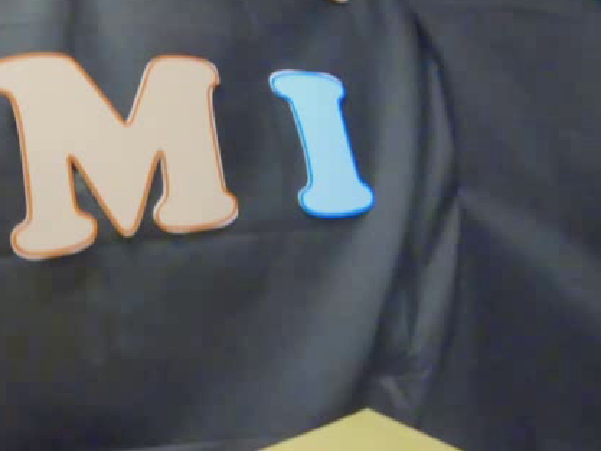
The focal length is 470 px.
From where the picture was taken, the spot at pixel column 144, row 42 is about 65.7 centimeters away.
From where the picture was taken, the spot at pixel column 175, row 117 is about 66.6 centimeters away.
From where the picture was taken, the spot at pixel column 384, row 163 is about 96.9 centimeters away.
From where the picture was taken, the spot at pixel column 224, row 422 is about 67.3 centimeters away.
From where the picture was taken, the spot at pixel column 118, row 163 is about 60.1 centimeters away.
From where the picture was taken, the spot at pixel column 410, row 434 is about 67.0 centimeters away.
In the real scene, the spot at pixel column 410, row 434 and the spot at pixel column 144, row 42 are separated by 77.6 centimeters, point to point.
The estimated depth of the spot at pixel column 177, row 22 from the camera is 70.2 centimeters.
